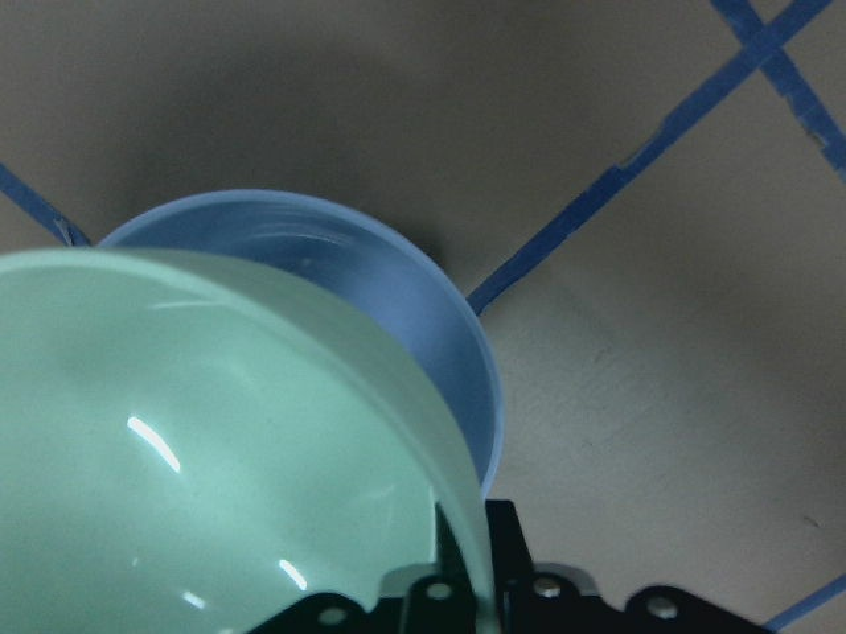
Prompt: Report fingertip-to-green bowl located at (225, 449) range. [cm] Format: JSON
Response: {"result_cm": 8.4}

